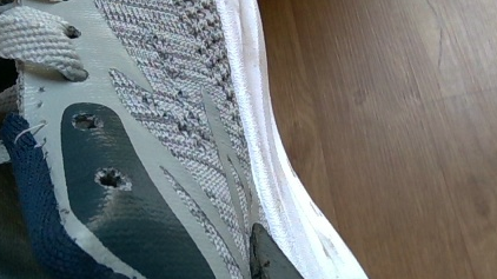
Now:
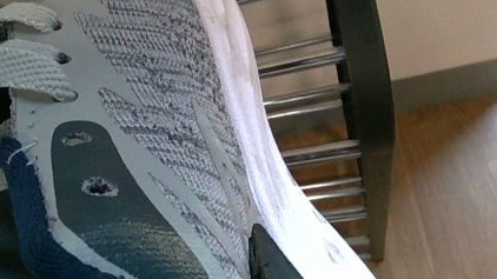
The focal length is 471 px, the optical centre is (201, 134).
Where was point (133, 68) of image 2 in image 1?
moved
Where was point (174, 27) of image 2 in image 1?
moved
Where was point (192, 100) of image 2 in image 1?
moved
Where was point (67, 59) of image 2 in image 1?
moved
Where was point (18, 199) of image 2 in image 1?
on the gripper
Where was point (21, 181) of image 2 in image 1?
on the gripper
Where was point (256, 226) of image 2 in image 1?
on the gripper
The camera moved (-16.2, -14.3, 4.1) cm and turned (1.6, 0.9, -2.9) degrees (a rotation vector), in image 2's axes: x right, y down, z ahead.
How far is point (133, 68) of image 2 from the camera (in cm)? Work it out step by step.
Match in image 1: it moved, so can't triangulate
Estimated depth ≈ 9.6 cm
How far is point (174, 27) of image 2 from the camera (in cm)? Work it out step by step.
Match in image 1: it moved, so can't triangulate
Estimated depth ≈ 11.3 cm
